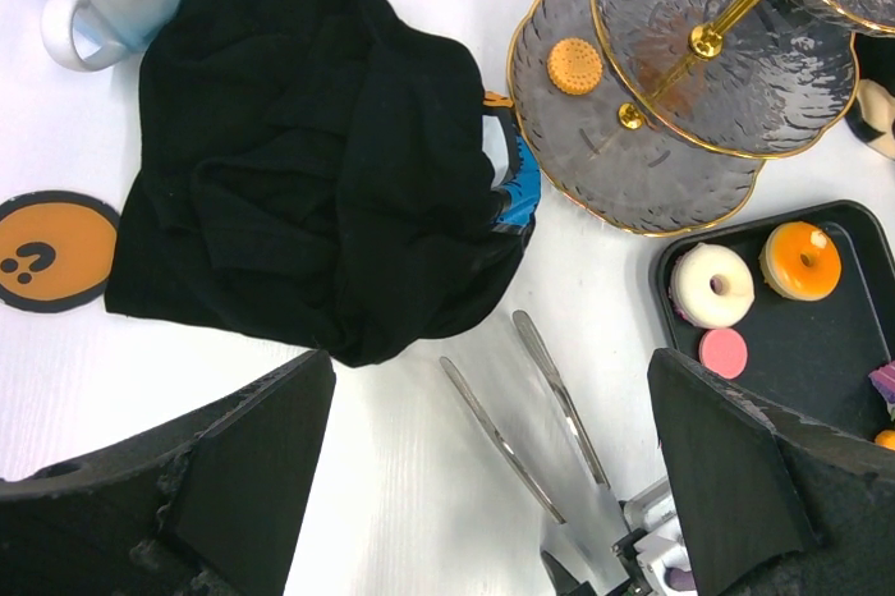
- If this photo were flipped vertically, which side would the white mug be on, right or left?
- Left
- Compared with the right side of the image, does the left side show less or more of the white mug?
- More
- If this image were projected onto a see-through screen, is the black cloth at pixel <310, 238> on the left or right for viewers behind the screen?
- Right
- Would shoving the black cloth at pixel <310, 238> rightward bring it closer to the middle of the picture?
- Yes
